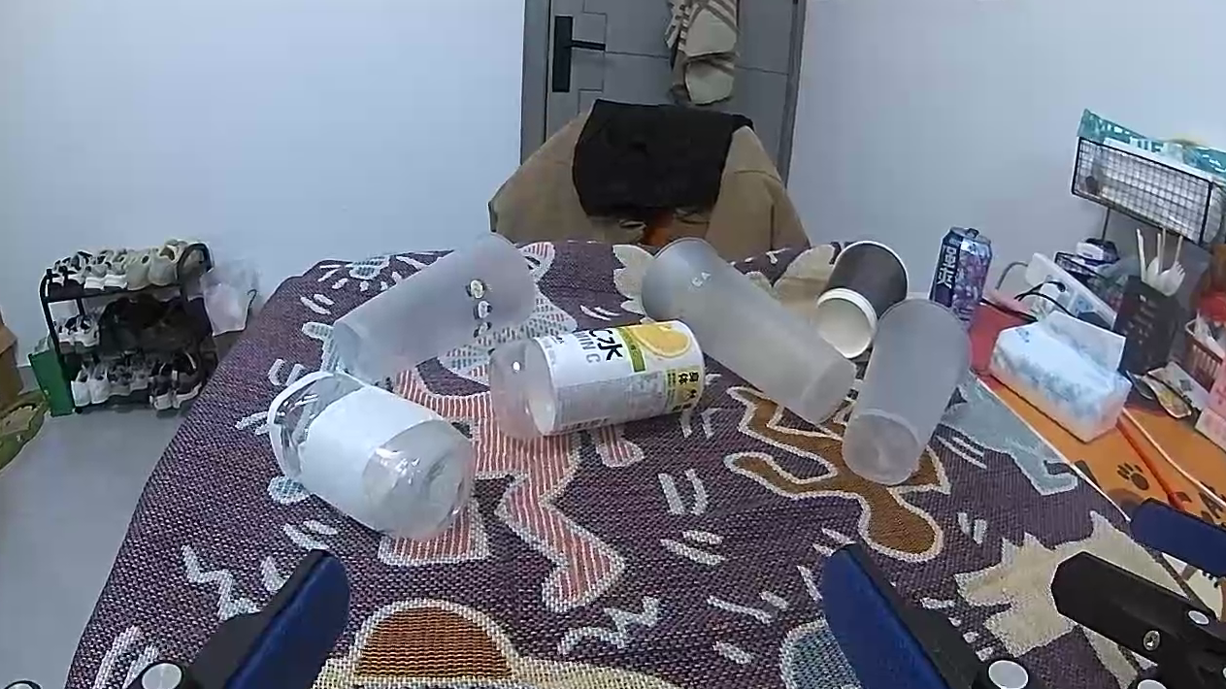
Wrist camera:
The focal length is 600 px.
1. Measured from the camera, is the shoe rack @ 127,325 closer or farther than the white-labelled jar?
farther
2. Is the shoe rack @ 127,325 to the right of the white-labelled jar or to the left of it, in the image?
left
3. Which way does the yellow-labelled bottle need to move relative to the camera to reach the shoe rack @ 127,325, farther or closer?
farther
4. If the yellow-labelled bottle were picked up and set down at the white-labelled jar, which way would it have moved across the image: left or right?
left
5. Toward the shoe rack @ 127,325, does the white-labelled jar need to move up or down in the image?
up
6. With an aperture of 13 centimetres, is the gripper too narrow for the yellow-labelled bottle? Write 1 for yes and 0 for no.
0
